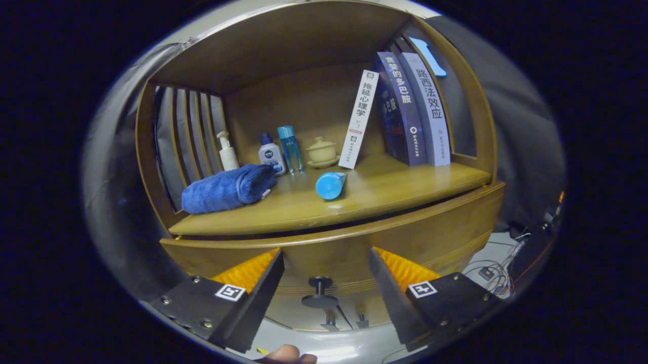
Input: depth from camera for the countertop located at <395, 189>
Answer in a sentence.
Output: In this image, the depth of the countertop located at <395, 189> is roughly 18.7 centimeters.
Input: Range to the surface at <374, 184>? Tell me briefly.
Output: The surface at <374, 184> sits 22.0 centimeters from the camera.
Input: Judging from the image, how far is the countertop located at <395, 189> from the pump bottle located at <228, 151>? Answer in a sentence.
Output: A straight line from the countertop located at <395, 189> to the pump bottle located at <228, 151> would be 42.3 centimeters long.
